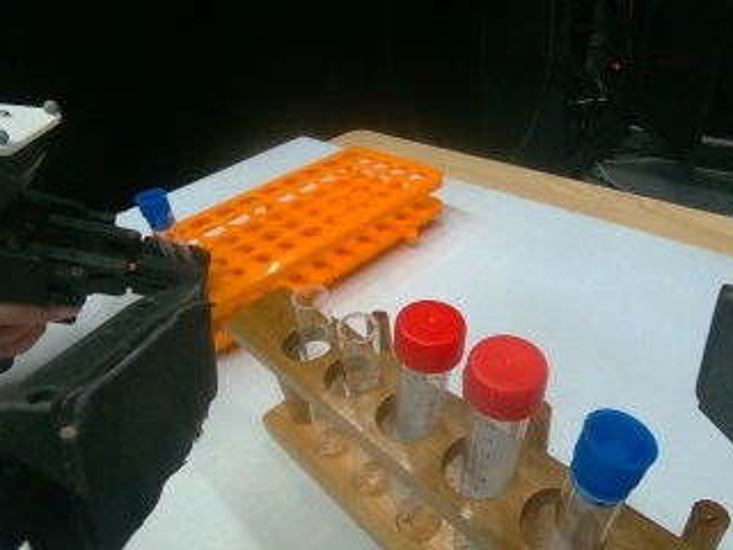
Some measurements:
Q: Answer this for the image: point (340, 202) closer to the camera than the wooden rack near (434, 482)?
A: No
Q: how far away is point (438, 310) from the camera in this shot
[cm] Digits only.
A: 14.6
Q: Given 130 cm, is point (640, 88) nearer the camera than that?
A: No
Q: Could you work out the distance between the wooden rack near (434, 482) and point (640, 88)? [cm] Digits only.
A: 216.6
